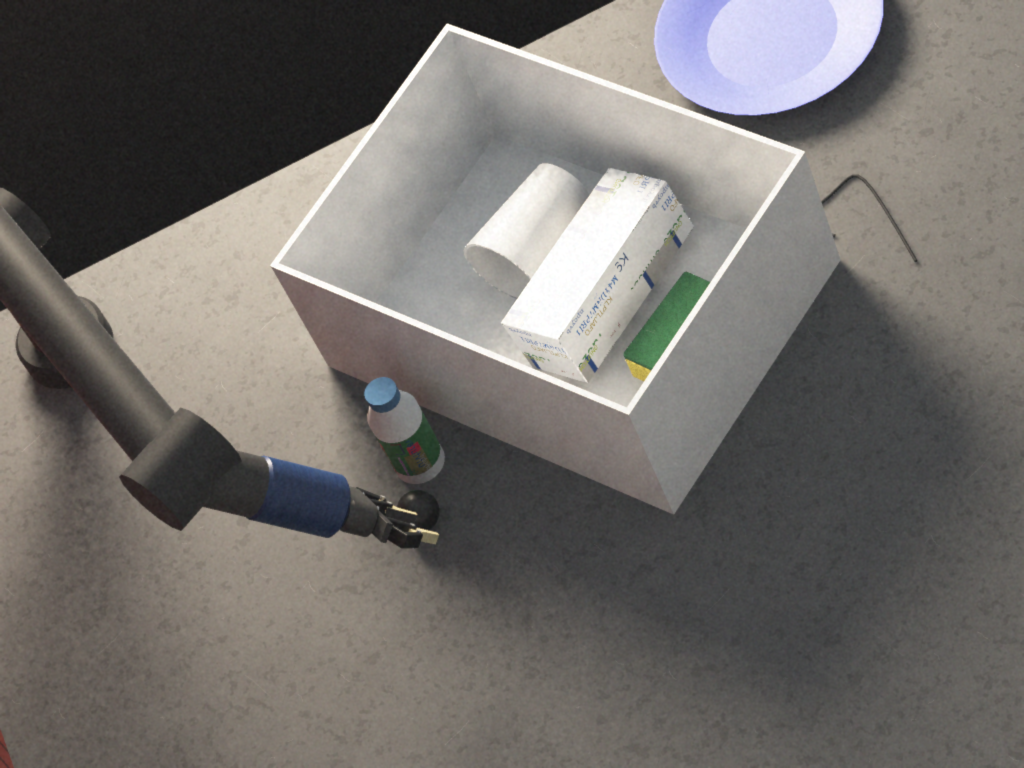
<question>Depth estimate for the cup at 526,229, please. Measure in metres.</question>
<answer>About 3.11m.</answer>
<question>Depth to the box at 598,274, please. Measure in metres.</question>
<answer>About 3.05m.</answer>
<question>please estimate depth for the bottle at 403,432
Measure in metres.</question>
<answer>About 3.01m.</answer>
